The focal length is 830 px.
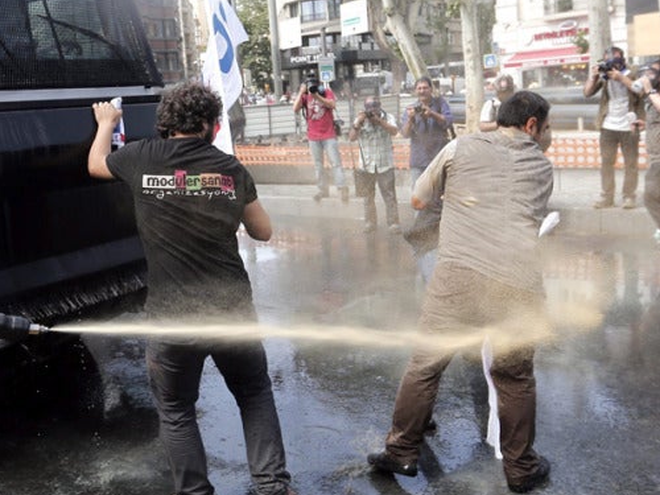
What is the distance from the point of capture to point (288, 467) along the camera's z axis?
4067mm

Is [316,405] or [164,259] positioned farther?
[316,405]

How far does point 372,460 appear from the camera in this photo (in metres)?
3.93

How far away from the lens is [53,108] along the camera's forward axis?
14.3 ft

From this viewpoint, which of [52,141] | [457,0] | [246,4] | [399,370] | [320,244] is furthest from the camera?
[246,4]

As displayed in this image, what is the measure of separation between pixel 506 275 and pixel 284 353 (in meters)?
2.51

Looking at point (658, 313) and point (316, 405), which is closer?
point (316, 405)

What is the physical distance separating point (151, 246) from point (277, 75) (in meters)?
21.4

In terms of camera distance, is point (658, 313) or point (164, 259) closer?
point (164, 259)

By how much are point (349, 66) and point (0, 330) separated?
45.3m

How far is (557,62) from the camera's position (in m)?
38.1

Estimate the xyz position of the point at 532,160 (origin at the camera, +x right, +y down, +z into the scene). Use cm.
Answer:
(89, -38, 370)

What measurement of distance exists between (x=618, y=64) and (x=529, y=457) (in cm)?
587

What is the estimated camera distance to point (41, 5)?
4702 millimetres

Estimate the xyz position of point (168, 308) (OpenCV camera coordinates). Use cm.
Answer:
(-67, 25, 343)

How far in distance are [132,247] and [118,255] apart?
13cm

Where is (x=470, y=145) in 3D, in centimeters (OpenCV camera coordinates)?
(63, -46, 375)

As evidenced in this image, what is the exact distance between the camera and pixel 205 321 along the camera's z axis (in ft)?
11.1

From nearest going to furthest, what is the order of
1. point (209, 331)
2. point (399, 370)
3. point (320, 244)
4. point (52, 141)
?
point (209, 331)
point (52, 141)
point (399, 370)
point (320, 244)

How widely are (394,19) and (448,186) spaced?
45.5 feet

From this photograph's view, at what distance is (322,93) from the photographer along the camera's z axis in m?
11.3

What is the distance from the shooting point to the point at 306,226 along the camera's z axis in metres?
11.0

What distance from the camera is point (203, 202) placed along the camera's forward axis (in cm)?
340
